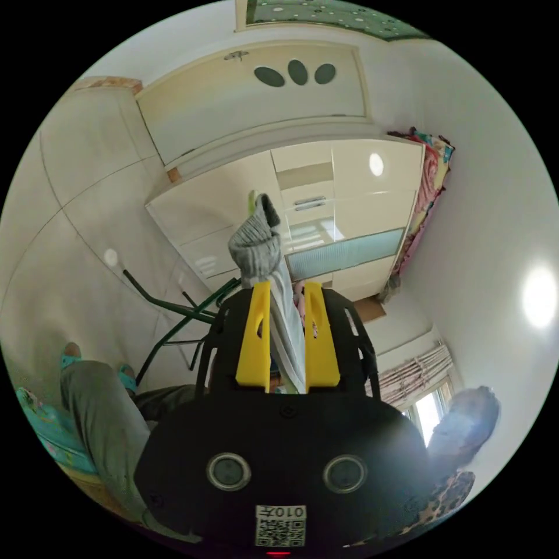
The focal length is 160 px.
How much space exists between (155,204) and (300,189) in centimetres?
112.7

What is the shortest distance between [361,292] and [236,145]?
2.849 metres

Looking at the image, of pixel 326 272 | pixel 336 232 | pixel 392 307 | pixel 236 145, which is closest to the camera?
pixel 236 145

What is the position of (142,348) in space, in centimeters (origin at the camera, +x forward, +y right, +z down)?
(71.5, -82.4, 37.3)

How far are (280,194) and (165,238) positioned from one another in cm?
102.1

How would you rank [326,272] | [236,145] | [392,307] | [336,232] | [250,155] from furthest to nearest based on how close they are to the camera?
1. [392,307]
2. [326,272]
3. [336,232]
4. [236,145]
5. [250,155]

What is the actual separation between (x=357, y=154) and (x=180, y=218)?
4.876 feet

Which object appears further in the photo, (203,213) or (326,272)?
(326,272)

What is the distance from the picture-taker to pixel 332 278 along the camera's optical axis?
7.289ft

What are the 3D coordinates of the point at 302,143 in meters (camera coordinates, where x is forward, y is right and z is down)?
(0.864, 0.145, -0.971)

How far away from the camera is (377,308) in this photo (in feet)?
9.699

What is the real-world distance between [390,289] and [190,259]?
9.964 ft

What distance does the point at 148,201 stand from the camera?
93.4 centimetres

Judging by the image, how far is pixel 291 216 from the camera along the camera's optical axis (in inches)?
52.96

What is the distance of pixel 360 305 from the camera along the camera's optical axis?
3046 mm

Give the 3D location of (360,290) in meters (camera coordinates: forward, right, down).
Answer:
(2.695, 1.401, 0.084)

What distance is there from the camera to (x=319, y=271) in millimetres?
2058

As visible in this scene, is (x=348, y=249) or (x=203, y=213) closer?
(x=203, y=213)

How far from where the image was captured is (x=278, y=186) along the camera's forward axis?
1100 mm

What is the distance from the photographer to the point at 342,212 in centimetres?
140.1

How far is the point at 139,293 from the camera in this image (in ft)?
2.596

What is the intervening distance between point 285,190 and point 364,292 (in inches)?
94.07

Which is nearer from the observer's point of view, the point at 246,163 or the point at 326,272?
the point at 246,163
